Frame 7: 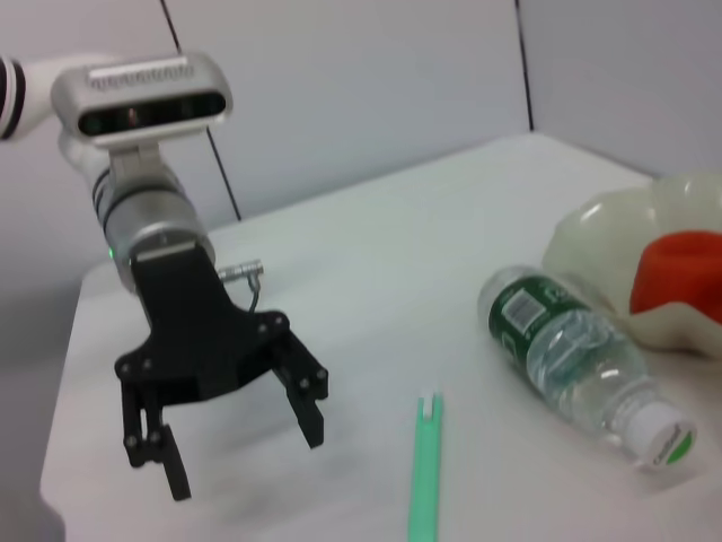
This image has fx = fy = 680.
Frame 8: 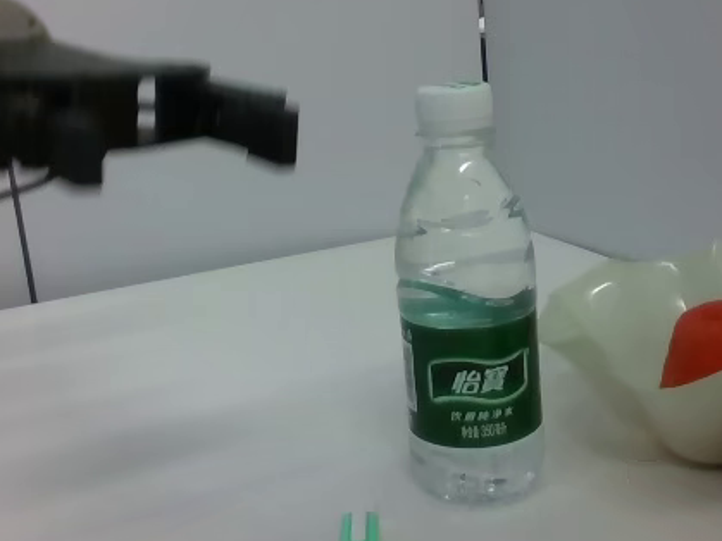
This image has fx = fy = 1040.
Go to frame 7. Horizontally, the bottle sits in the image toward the right.
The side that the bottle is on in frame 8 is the right.
